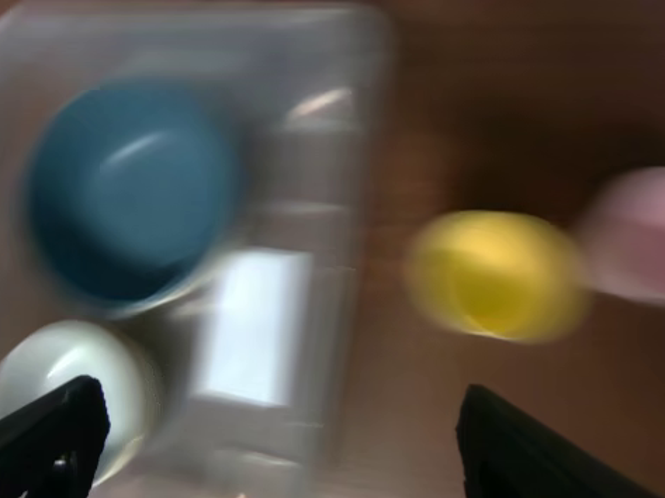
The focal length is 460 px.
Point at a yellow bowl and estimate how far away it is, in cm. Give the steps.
Position in the image: (494, 266)
Endpoints: (487, 335), (508, 213)
Size in pixels = √((508 − 487)² + (335 − 213)²) = 124 px
Actual size ≈ 7.5 cm
Distance from the camera = focal length × actual size / size in pixels = 460 × 7.5 / 124 = 27.8 cm
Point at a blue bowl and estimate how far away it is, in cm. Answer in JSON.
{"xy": [134, 187], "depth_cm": 38.6}
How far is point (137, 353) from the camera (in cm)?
38.5
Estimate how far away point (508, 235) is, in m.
0.28
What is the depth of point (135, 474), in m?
0.38
